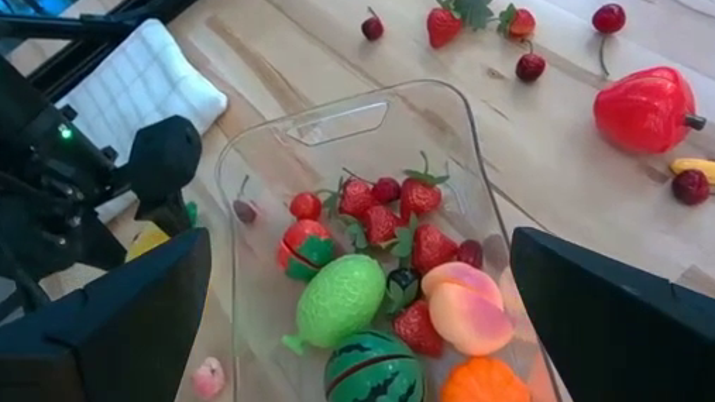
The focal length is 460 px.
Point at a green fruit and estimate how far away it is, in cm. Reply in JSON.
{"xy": [339, 299], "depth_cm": 30.1}
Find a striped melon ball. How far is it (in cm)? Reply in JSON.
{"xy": [374, 385], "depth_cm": 25.5}
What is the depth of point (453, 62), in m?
0.425
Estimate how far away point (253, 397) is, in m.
0.335
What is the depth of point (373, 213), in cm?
34.1
